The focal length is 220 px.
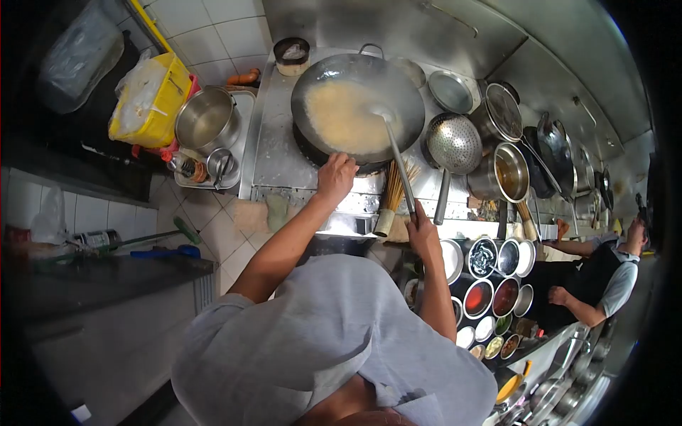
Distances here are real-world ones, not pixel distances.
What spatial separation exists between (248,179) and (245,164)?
58 millimetres

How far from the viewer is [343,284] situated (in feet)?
1.136

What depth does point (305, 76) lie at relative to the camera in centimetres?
66.2

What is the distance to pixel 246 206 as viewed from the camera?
732 millimetres

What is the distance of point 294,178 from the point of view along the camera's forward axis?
0.789 metres

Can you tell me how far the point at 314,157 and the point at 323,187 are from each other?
1.056ft

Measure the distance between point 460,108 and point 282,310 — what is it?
1.063 metres

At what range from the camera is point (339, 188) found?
493mm

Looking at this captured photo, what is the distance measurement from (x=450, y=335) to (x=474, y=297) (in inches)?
14.10

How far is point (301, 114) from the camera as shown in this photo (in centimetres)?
64.4

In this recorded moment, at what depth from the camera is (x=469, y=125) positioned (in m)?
0.722

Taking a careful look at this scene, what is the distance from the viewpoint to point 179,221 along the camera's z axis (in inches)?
55.37

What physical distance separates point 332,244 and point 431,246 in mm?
1000

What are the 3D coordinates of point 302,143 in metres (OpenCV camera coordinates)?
(-0.110, -0.223, 0.805)

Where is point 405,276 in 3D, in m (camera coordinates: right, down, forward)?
(0.397, 0.401, 1.081)

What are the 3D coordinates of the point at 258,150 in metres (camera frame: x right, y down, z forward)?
(-0.281, -0.199, 0.792)

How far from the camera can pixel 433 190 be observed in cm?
78.4

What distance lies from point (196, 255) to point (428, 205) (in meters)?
1.563
